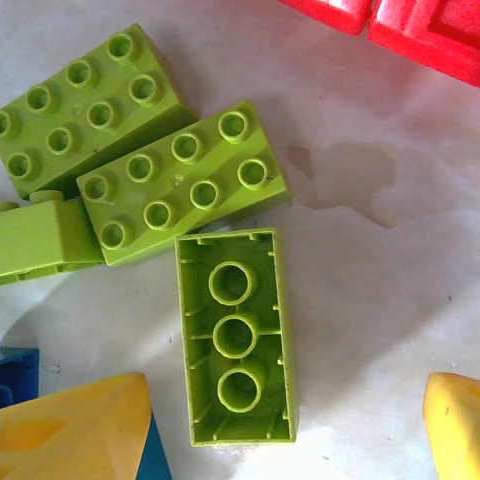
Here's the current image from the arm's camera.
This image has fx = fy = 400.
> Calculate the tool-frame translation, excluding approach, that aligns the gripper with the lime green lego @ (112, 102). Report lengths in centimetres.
The sideways and vertical offset from the gripper's axis to the lime green lego @ (112, 102) is 5.6 centimetres left and 5.9 centimetres up.
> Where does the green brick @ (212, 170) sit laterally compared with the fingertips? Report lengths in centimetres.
Measured sideways from the fingers, the position of the green brick @ (212, 170) is 2.3 centimetres left.
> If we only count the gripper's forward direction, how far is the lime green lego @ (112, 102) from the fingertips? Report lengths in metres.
In the gripper's forward direction, the gap from the tips to the lime green lego @ (112, 102) measures 0.065 metres.
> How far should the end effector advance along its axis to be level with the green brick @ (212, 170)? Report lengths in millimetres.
In the gripper's forward direction, the gap from the tips to the green brick @ (212, 170) measures 52 millimetres.
